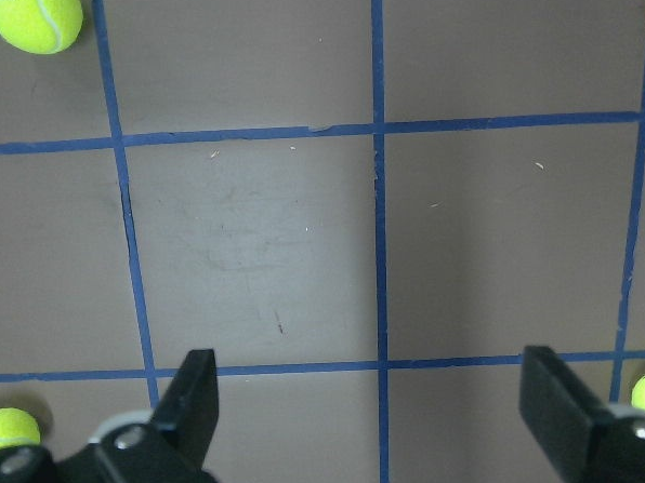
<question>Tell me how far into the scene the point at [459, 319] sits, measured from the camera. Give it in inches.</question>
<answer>20 inches</answer>
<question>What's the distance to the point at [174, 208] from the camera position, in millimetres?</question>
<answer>480 millimetres</answer>
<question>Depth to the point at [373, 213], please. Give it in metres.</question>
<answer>0.48 metres</answer>
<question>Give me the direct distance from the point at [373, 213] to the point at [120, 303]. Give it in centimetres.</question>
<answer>27 centimetres</answer>
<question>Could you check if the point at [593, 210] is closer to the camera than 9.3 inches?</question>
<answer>No</answer>
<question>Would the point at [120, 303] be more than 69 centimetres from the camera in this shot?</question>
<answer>No</answer>
